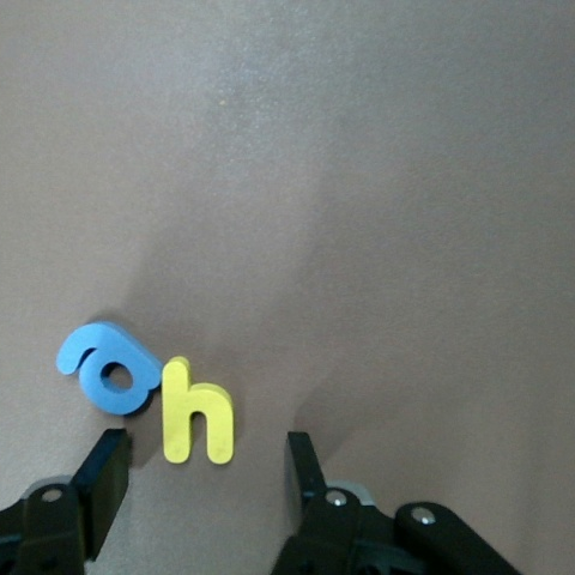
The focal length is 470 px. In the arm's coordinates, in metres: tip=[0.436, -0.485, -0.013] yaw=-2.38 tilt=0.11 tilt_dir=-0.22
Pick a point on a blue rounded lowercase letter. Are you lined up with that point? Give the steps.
Blue rounded lowercase letter: pixel (112, 368)
Spot straight below the gripper: (205, 468)
Offset right in the image ≈ -0.030 m
Offset up in the image ≈ 0.038 m
Image right, in the arm's axes = (cos(yaw), sin(yaw)) = (cos(-2.38), sin(-2.38)) = (-0.724, -0.690)
Image up, in the arm's axes = (-sin(yaw), cos(yaw)) = (0.690, -0.724)
Move = offset right × image right + offset up × image up = -0.030 × (-0.724, -0.690) + 0.038 × (0.690, -0.724) = (0.048, -0.007) m
New position = tip + move = (0.436, -0.485) + (0.048, -0.007) = (0.484, -0.492) m
Distance to move = √(0.048² + (-0.007)²) = 0.049 m
Lined up (within 0.02 m)? 0.049 ≥ 0.02, so no
